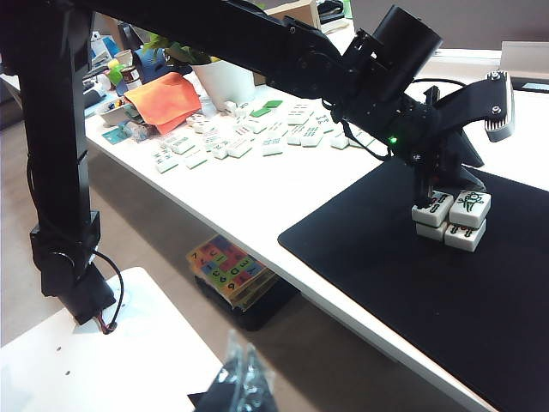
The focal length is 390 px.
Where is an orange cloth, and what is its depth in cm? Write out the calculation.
Position in the image: (167, 99)
Endpoints: (141, 116), (190, 83)
Span in the image = sqrt((190 - 141)^2 + (116 - 83)^2) = 59 px
True span ≈ 15.9 cm
Distance from the camera = focal length * true span / span in the image = 390 * 15.9 / 59 = 105.1 cm
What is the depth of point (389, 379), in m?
1.110
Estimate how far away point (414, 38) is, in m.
0.375
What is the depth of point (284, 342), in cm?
129.4
